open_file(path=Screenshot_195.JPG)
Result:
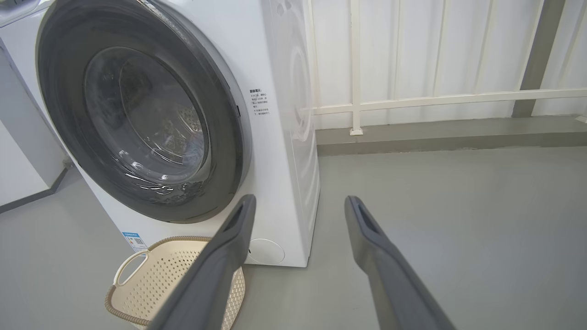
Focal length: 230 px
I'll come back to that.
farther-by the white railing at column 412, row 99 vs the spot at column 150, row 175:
579 millimetres.
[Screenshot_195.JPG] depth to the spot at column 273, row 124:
426 millimetres.
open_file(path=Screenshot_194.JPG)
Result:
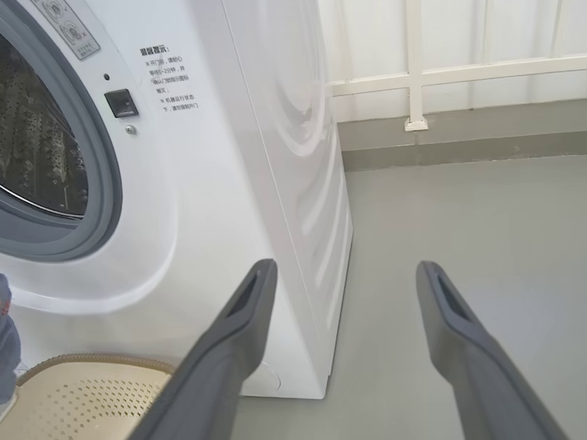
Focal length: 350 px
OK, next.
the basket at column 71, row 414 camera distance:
574 millimetres.
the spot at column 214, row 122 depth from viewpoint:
279 millimetres.
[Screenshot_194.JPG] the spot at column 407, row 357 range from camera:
548 millimetres.
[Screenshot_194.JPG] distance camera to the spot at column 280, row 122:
381 millimetres.
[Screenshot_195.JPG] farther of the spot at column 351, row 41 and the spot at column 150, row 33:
The spot at column 351, row 41.
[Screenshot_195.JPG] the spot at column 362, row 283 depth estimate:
565 millimetres.
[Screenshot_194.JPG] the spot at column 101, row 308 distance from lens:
479 millimetres.
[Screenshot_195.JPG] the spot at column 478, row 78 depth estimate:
1063 millimetres.
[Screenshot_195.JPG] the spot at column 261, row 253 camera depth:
610 millimetres.
